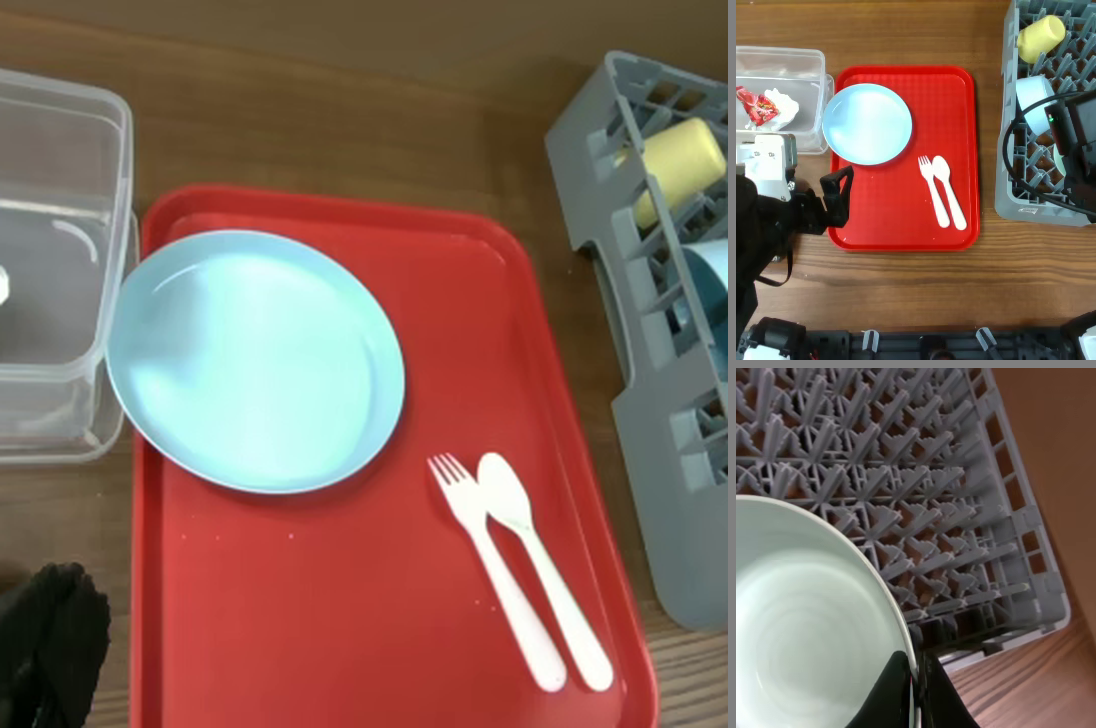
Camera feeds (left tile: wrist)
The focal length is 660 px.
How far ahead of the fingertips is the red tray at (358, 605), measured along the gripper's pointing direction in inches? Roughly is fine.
8 in or so.
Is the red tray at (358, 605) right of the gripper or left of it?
left
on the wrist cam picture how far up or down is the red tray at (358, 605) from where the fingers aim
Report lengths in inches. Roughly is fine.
Should be 9 in down.
